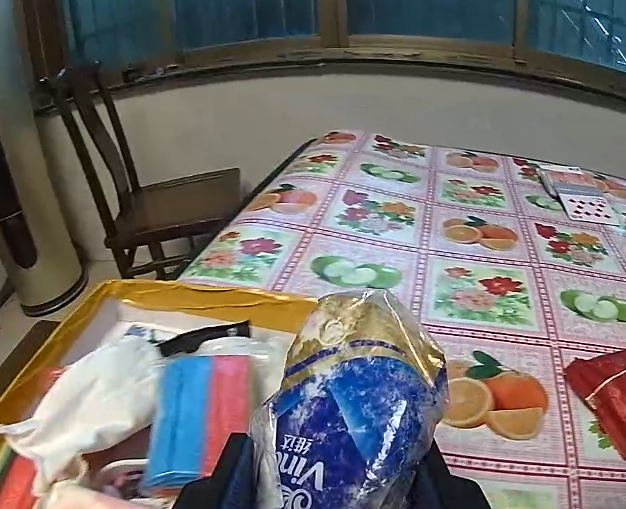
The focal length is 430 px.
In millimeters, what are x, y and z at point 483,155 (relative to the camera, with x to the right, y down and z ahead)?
(292, -182, 697)

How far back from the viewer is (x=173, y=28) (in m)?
1.50

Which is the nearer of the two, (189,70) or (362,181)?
(362,181)

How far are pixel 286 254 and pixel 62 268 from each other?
174.1 cm

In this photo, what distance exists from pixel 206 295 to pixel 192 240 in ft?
3.17

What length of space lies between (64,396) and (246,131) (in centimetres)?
142.7

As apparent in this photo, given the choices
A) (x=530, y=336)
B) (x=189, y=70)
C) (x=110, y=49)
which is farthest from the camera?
(x=110, y=49)

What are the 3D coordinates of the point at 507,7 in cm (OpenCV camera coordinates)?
(64.7, -89.5, 120.4)

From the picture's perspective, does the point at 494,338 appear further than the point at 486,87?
No

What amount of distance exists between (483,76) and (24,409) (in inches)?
55.73

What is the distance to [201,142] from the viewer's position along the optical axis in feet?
5.21

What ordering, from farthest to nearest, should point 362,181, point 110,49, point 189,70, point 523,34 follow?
point 110,49
point 189,70
point 523,34
point 362,181

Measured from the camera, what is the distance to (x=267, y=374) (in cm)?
23.6

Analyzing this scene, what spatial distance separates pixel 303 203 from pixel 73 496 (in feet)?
1.37

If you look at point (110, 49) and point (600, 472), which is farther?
point (110, 49)

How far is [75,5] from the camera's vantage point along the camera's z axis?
1.58 metres

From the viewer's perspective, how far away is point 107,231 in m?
1.15

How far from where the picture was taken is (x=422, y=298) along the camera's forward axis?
0.37 meters

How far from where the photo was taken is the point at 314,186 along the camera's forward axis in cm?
55.6

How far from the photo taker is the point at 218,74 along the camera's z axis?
1454mm

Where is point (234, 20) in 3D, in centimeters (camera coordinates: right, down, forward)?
(-31.4, -95.3, 152.4)

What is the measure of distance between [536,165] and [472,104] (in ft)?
2.33

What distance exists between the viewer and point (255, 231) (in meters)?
0.47
